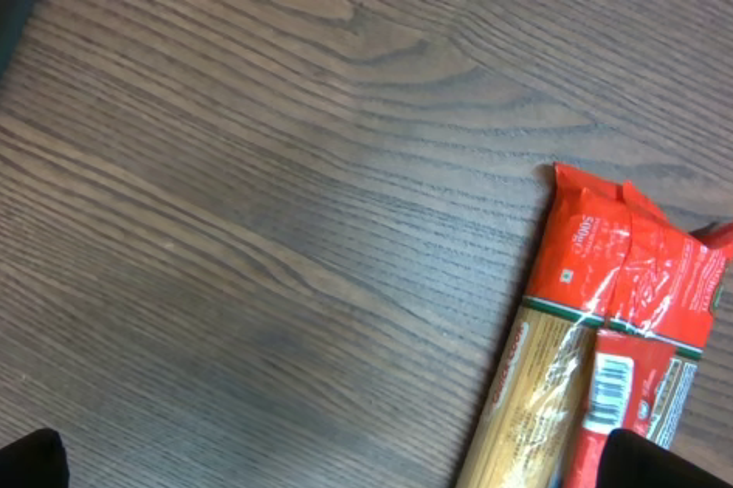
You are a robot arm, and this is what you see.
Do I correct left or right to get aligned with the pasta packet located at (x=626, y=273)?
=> I'm going with right.
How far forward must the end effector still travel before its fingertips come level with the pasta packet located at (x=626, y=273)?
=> 124 millimeters forward.
